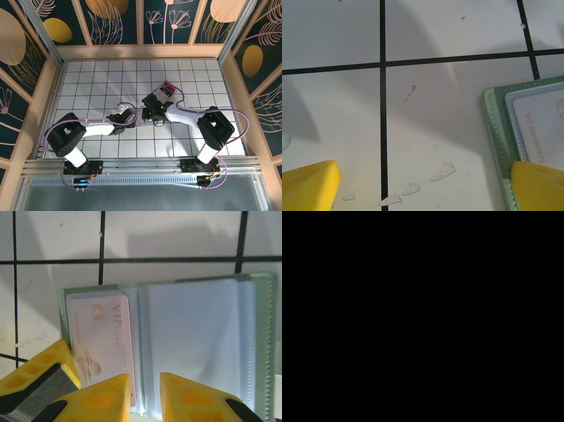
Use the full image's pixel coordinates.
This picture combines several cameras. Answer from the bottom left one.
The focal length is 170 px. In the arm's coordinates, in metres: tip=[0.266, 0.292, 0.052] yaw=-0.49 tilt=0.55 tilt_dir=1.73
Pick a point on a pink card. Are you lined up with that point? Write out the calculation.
Pink card: pixel (105, 338)
Where the gripper would land: (162, 362)
Gap right in the image ≈ -0.044 m
Gap up in the image ≈ 0.017 m
Image right, in the arm's axes = (cos(yaw), sin(yaw)) = (cos(-0.49), sin(-0.49)) = (0.882, -0.471)
Image up, in the arm's axes = (-sin(yaw), cos(yaw)) = (0.471, 0.882)
Move = gap right * image right + gap up * image up = -0.044 * (0.882, -0.471) + 0.017 * (0.471, 0.882) = (-0.031, 0.036) m
Target = tip + move = (0.266, 0.292) + (-0.031, 0.036) = (0.235, 0.328) m
Distance to move = sqrt((-0.031)^2 + 0.036^2) = 0.048 m
Lined up (within 0.02 m)? 0.048 >= 0.02, so no
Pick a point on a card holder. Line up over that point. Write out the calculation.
Card holder: pixel (260, 343)
Where the gripper would land: (162, 362)
Gap right in the image ≈ 0.062 m
Gap up in the image ≈ 0.017 m
Image right, in the arm's axes = (cos(yaw), sin(yaw)) = (cos(-0.49), sin(-0.49)) = (0.882, -0.471)
Image up, in the arm's axes = (-sin(yaw), cos(yaw)) = (0.471, 0.882)
Move = gap right * image right + gap up * image up = 0.062 * (0.882, -0.471) + 0.017 * (0.471, 0.882) = (0.063, -0.014) m
Target = tip + move = (0.266, 0.292) + (0.063, -0.014) = (0.329, 0.278) m
Distance to move = sqrt(0.063^2 + (-0.014)^2) = 0.065 m
Lined up to begin with (within 0.02 m)? 0.065 >= 0.02, so no
